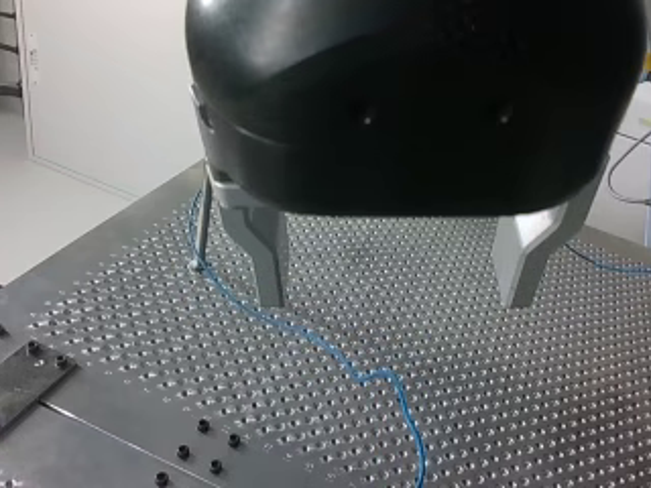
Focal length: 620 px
<question>What is the depth value of the thin post located at <202, 230>, in millimeters? A rough figure will do.</question>
<answer>It's roughly 686 millimeters from the lens.</answer>
<question>Could you estimate how far the surface at <159, 216> is from the camera, in millimeters? A rough figure will do.</question>
<answer>That's 780 millimeters.</answer>
<question>what is distance between the thin post located at <202, 230> and the surface at <149, 102>
(in millimeters) A rough figure will do.</question>
<answer>Roughly 1220 millimeters in a straight line.</answer>
<question>Compare the depth of the surface at <11, 143> and the surface at <239, 281>. Which is farther?</question>
<answer>That would be the surface at <11, 143>.</answer>
<question>How far apart are the surface at <178, 131> and the surface at <499, 460> in real space, point to point, in millimeters? A rough figure will do.</question>
<answer>The distance is about 1457 millimeters.</answer>
<question>What's the spatial distance between the surface at <11, 143> and the surface at <159, 216>, in millimeters? A rough figure will do.</question>
<answer>Best guess: 1612 millimeters.</answer>
<question>Which object lies further away from the lens, the surface at <304, 389> or the surface at <178, 131>?</question>
<answer>I think the surface at <178, 131>.</answer>
